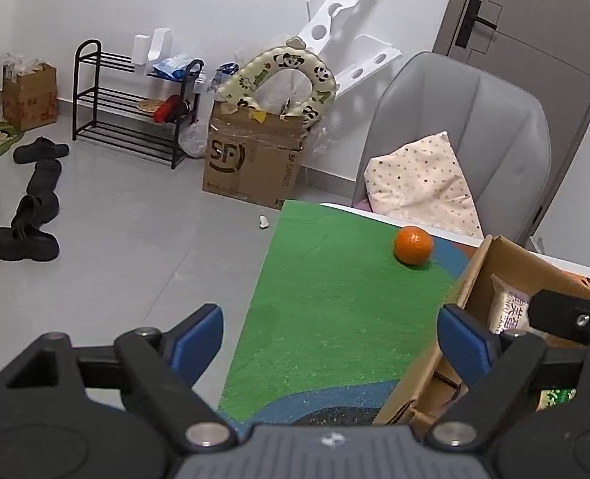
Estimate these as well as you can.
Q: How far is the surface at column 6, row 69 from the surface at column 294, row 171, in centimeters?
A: 170.9
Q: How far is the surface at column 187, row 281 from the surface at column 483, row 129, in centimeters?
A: 102.1
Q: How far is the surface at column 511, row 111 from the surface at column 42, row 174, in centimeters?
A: 172.5
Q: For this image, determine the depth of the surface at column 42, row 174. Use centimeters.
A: 153.8
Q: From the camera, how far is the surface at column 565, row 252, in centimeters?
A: 165.6
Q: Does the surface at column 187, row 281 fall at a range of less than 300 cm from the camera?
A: Yep.
